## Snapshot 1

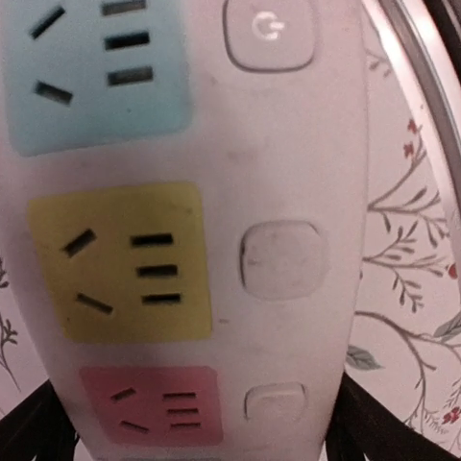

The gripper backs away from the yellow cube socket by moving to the right.
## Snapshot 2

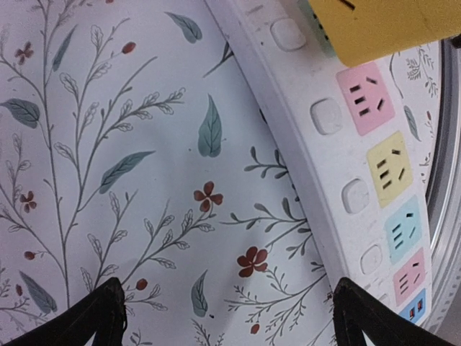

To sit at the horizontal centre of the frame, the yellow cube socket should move left.
